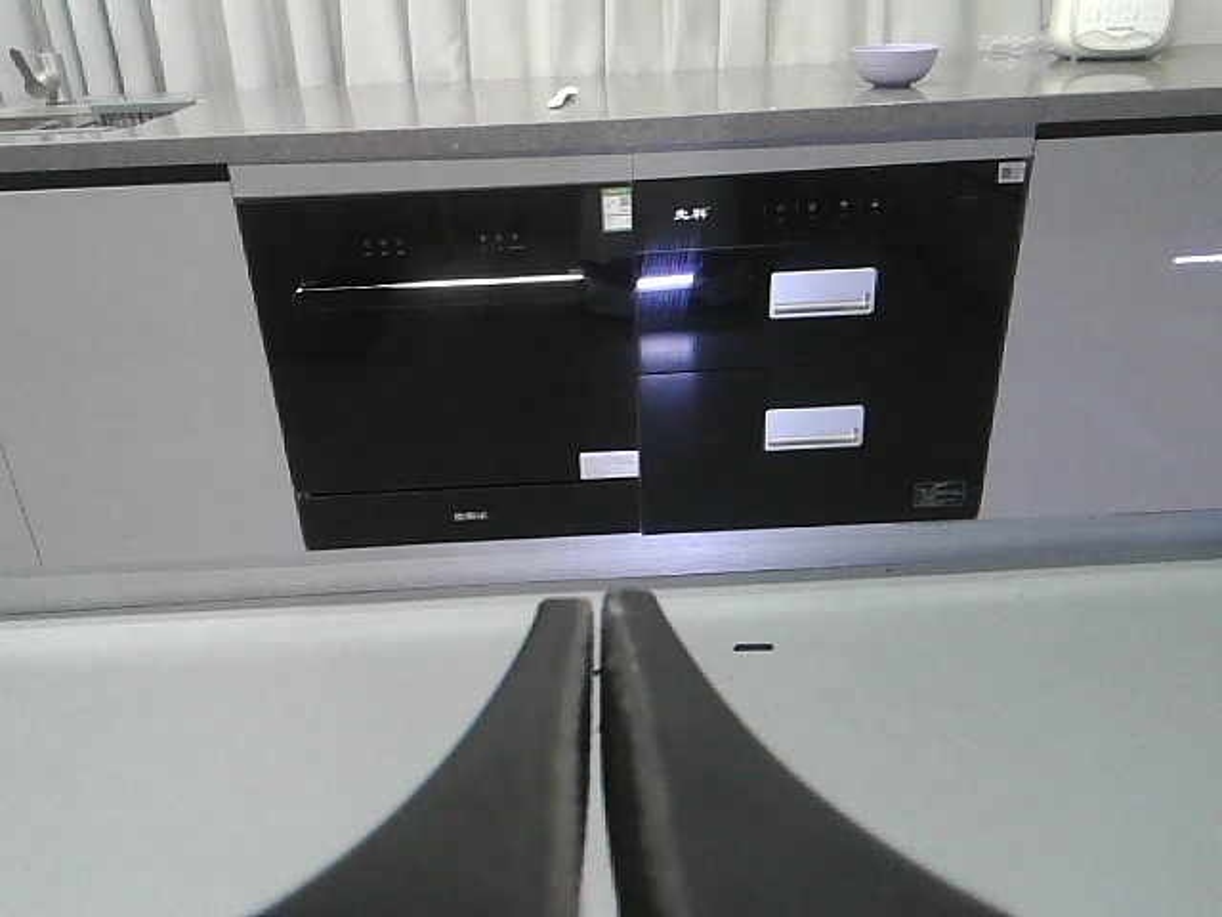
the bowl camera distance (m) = 1.44
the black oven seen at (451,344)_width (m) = 0.57
